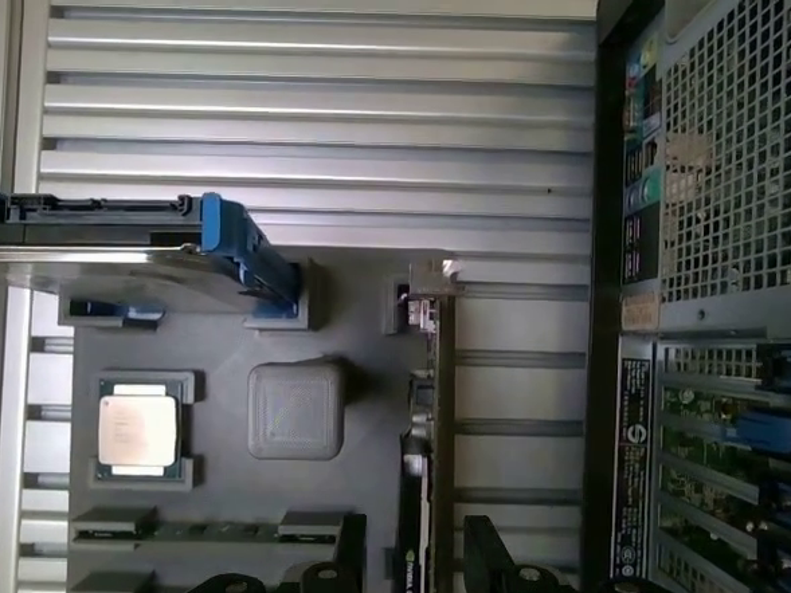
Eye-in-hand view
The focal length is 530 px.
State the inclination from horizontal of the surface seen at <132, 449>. 2 deg
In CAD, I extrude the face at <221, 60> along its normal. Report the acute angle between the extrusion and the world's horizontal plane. 90 deg
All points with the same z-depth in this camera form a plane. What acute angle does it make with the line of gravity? 84 deg
